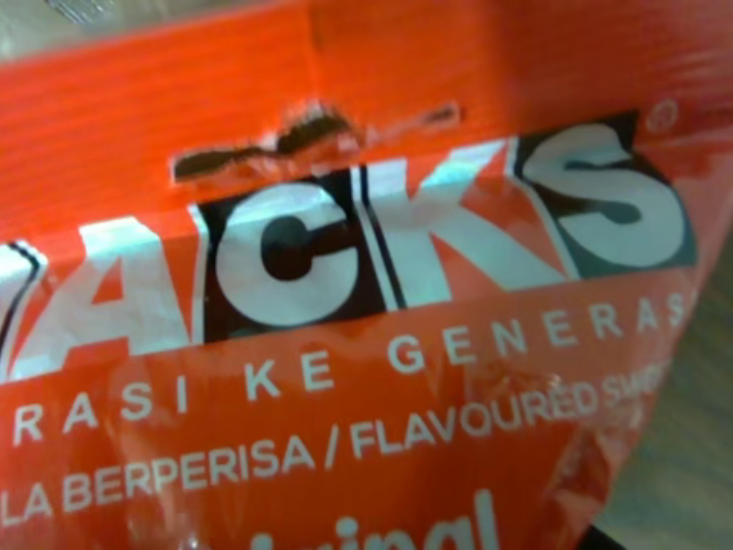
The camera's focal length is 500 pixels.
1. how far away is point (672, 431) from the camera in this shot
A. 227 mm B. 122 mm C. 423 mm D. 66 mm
B.
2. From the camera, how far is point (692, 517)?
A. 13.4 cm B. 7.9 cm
A.
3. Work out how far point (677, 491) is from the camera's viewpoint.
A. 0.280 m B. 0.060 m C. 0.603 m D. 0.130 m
D.
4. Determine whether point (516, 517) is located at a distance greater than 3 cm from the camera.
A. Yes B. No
A.
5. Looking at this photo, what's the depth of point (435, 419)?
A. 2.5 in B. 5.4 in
A.
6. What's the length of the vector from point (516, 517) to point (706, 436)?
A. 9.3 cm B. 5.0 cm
A.
